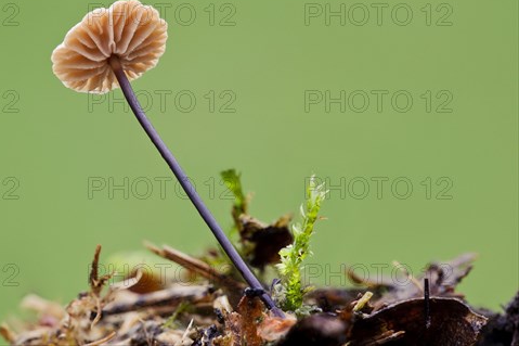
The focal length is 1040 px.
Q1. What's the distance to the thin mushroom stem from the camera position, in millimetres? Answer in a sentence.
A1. Seen from the camera, the thin mushroom stem lies at a depth of 102 mm.

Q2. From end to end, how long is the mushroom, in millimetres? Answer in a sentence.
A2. The overall length of the mushroom works out to 38 mm.

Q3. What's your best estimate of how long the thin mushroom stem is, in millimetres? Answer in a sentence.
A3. At its longest, the thin mushroom stem measures roughly 30 mm.

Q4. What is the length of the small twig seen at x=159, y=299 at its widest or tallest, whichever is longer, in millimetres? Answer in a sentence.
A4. The longest visible dimension of the small twig seen at x=159, y=299 is 13 mm.

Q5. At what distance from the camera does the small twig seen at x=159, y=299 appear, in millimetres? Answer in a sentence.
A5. From the lens, the small twig seen at x=159, y=299 is about 127 mm away.

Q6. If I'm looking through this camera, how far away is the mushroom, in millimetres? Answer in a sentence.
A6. From where the picture was taken, the mushroom is about 110 mm away.

